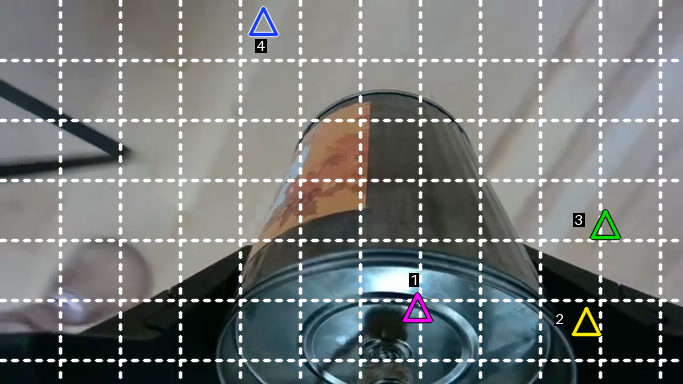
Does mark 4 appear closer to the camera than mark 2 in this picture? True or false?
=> False
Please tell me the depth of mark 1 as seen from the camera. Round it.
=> About 7 cm
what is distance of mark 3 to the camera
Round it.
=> About 29 cm
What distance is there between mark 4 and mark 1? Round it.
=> About 25 cm
